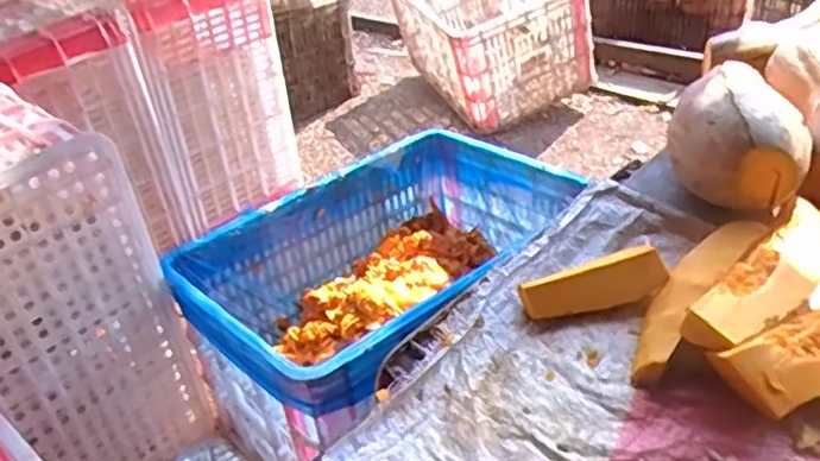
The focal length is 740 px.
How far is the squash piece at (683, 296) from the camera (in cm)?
68.1
